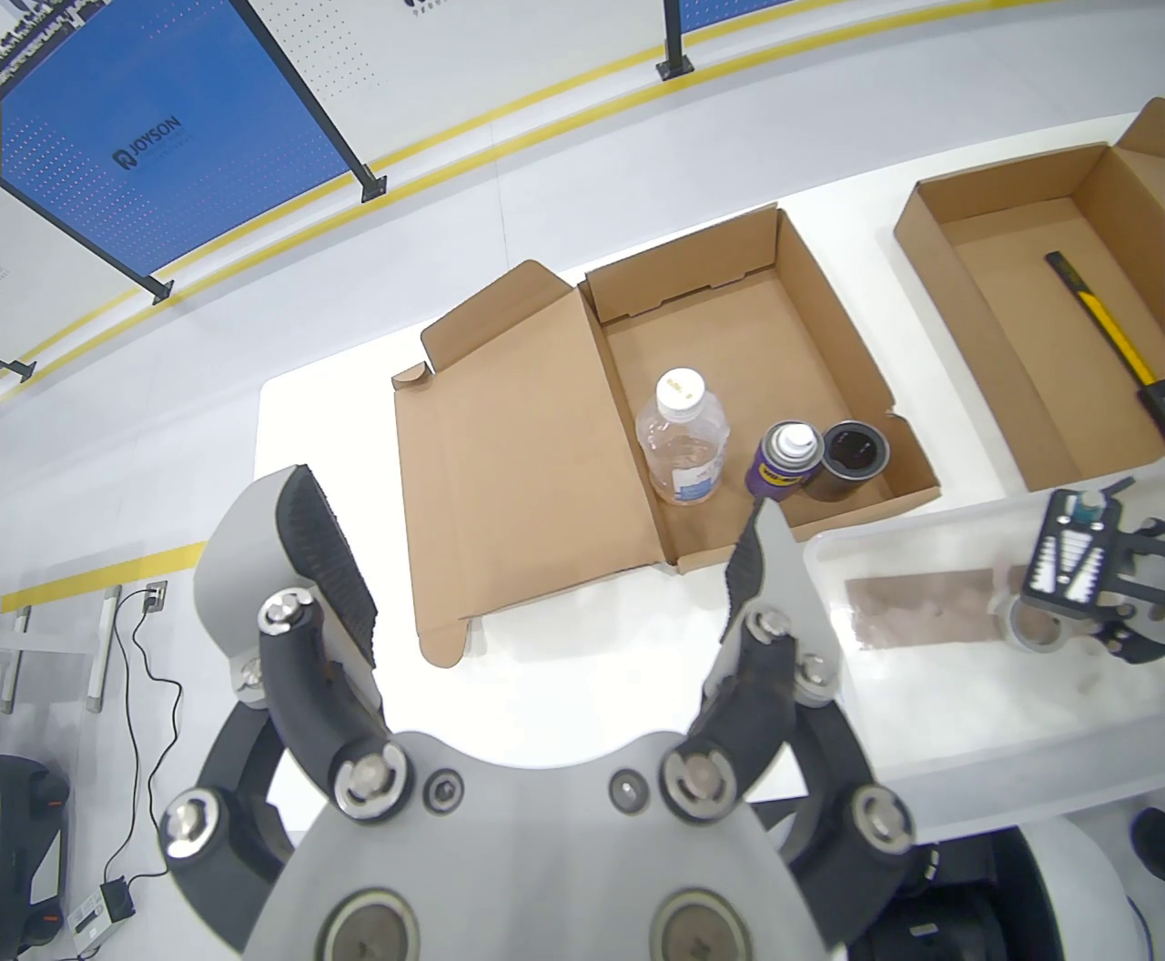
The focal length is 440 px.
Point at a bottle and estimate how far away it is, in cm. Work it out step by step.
Position in the image: (683, 437)
Edge pixels: (642, 449), (728, 422)
Apparent span = sqrt((728 - 642)^2 + (449 - 422)^2) = 90 px
Actual span ≈ 6.4 cm
Distance = focal length * actual span / apparent span = 440 * 6.4 / 90 = 31.3 cm
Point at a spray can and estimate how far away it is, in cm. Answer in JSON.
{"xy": [784, 460], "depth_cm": 32.4}
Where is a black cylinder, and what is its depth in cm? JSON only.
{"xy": [849, 456], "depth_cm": 35.1}
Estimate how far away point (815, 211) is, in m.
0.486
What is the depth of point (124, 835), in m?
1.359
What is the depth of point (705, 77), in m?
1.712
